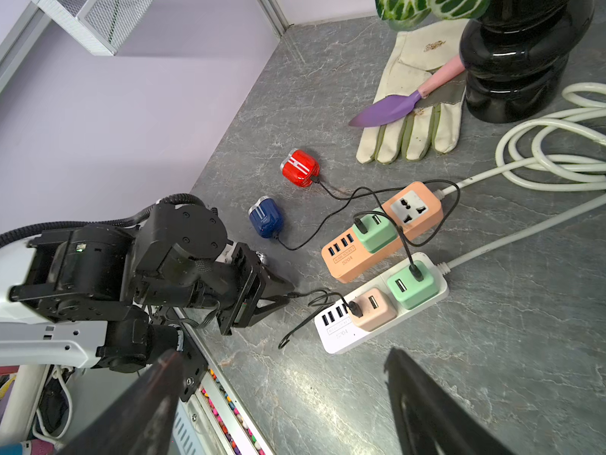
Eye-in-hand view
Let me know the depth of the marbled grey table at <467, 374>. Answer in a sentence. Answer: That's 28.1 cm.
Q: distance between the spot at <354, 266> and the spot at <335, 261>? Tell me briefly. Answer: About 2.8 cm apart.
Does the small black charging plug at <295, 294> appear closer to the camera than the spot at <26, 231> in this picture? Answer: No
Measure the marbled grey table at <467, 374> to the small black charging plug at <295, 294>, straight line. Tell me briefly. Answer: 22.0 cm or so.
Estimate the distance that separates the spot at <356, 82> and the spot at <56, 151>. Tell me briefly. Answer: Roughly 62.8 cm.
Please determine how far apart the spot at <26, 231> and the spot at <518, 399> are. Answer in a sentence. Answer: I'd say 47.2 cm.
Farther one, the spot at <356, 82> or the spot at <354, 266>? Tell me briefly. Answer: the spot at <356, 82>
Could you estimate how far the spot at <209, 102> is from the camera? Tell me briefly. Answer: About 66.9 cm from the camera.
